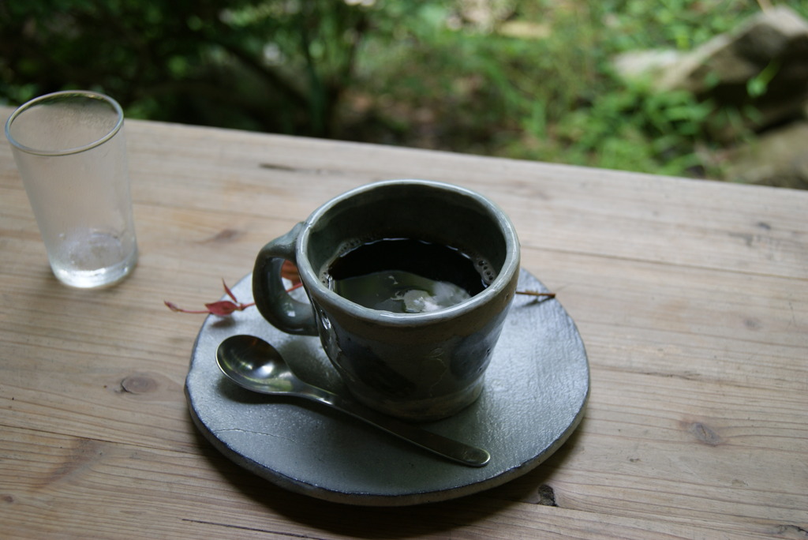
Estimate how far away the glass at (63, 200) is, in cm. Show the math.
Edges: (60, 91), (81, 288)
Actual span ≈ 10.4 cm
Span in pixels = √((81 − 60)² + (288 − 91)²) = 198 px
Focal length ≈ 1010 px
Depth = focal length × actual span ÷ span in pixels = 1010 × 10.4 ÷ 198 = 53.1 cm
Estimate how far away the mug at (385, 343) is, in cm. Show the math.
Edges: (252, 290), (516, 290)
Actual span ≈ 12.3 cm
Span in pixels = 516 − 252 = 264 px
Depth = focal length × actual span ÷ span in pixels = 1010 × 12.3 ÷ 264 = 47.1 cm
